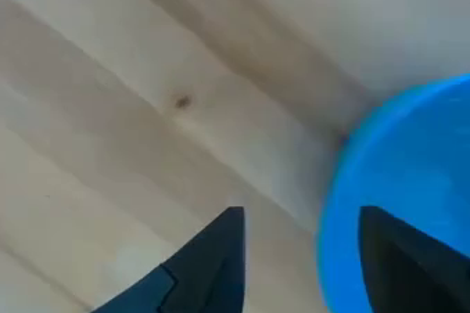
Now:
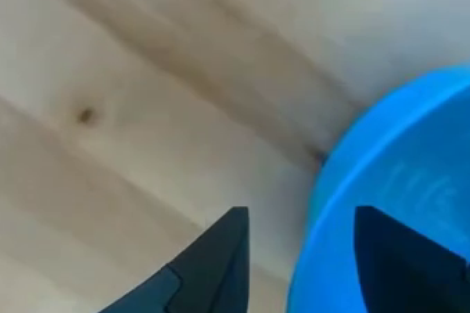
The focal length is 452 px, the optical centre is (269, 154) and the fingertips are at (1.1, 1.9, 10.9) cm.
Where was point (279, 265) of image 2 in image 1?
[307, 221]
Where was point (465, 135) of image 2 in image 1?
[447, 129]
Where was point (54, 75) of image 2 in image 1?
[163, 72]
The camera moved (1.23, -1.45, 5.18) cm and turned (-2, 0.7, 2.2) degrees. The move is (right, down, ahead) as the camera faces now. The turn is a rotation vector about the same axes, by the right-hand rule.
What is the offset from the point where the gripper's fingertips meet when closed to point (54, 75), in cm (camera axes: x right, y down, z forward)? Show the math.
In image 1: (163, 72)
Lens distortion: small
Without the rotation = (163, 72) rotated by (2, -0.7, -2.2) degrees = (153, 60)
Parallax in x = 153 - 54 = 99 px
Pixels from centre = 153 - 269 = -116 px
Depth = (focal length · move right - pixels from centre · move ahead) / parallax = (452 · 1.23 - (-116) · 5.18) / 99 = (555.96 - (-600.88)) / 99 = 1156.84 / 99 = 11.7 cm
Right of the camera = (x - centre x) · depth / focal length = (54 - 269) · 11.7 / 452 = -5.6 cm
Down from the camera = (y - centre y) · depth / focal length = (75 - 154) · 11.7 / 452 = -2.0 cm
Offset = (right, down, depth) - fingertips = (-5.6, -2.0, 11.7) - (1.1, 1.9, 10.9) = (-6.7, -3.9, 0.8) cm
Between the fingers? no
